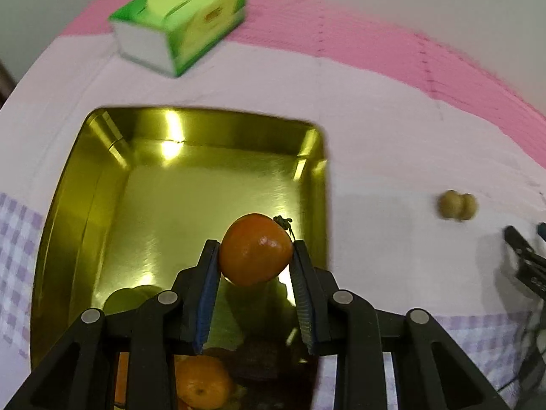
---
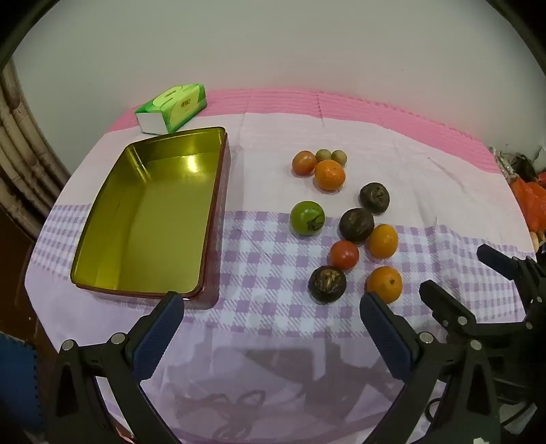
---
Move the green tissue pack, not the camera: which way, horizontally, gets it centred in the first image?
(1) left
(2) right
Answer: 2
